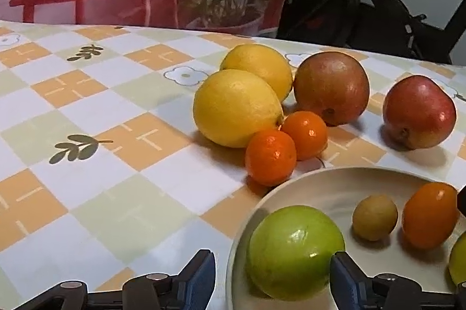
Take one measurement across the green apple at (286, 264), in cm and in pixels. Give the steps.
Actual size ≈ 4.3 cm
Opposite edges: (270, 297), (314, 208)
Apparent size = sqrt((314 - 270)^2 + (297 - 208)^2) = 99 px
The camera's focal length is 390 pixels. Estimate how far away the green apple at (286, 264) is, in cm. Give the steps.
Distance from the camera = focal length * actual size / apparent size = 390 * 4.3 / 99 = 16.9 cm
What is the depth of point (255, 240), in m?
0.164
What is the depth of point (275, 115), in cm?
26.6
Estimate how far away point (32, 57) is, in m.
0.352
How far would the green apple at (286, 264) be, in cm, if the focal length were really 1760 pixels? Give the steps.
Distance from the camera = focal length * actual size / apparent size = 1760 * 4.3 / 99 = 76.4 cm
